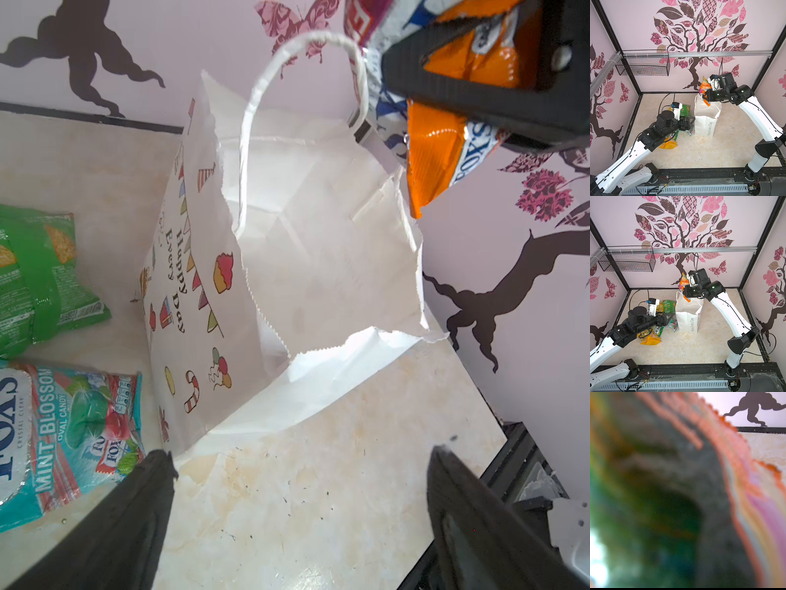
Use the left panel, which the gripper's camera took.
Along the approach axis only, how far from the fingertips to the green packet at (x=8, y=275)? The forward distance from the fingertips along the gripper's axis to the green packet at (x=8, y=275) is 0.212 meters.
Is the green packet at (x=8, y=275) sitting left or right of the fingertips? In the photo, the green packet at (x=8, y=275) is found to the left of the gripper.
